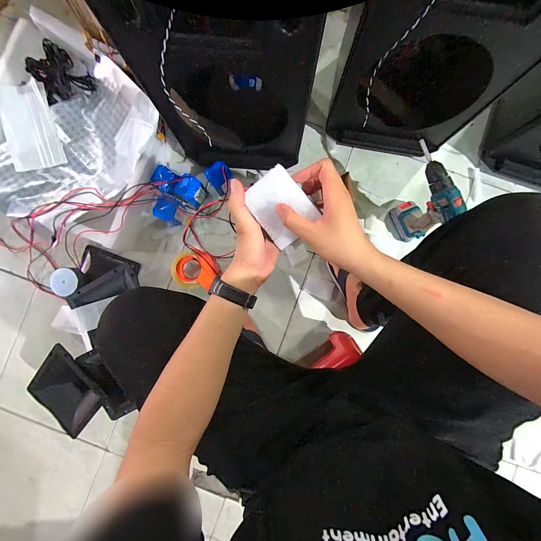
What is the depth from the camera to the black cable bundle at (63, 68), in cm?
75.2
